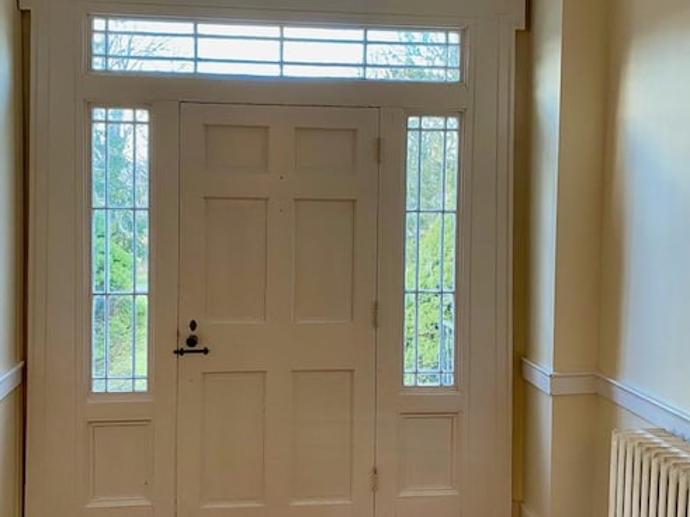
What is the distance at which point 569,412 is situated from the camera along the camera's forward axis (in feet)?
8.75

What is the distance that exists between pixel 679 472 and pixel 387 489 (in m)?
1.35

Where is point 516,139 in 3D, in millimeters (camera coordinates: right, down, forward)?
(772, -536, 2886)

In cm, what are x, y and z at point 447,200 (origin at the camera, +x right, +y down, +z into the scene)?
(46, -26, 285)

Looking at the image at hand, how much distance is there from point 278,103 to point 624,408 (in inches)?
72.7

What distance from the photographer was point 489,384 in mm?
2895

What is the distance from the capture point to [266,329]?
277 cm

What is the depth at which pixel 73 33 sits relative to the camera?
257 centimetres

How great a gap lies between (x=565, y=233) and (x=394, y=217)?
2.33 ft

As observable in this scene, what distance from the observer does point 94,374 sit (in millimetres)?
2703

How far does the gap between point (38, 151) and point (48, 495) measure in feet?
4.76

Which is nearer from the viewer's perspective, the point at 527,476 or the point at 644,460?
the point at 644,460

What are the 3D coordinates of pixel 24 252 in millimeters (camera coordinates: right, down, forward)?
(-1345, -26, 2621)

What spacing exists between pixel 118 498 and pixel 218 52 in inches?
77.5

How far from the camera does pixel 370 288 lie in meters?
2.81

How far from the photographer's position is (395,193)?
110 inches

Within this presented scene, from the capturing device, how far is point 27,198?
2.60 meters

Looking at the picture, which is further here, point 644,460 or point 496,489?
point 496,489

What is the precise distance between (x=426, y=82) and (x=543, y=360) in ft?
4.26

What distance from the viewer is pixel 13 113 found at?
8.22 feet
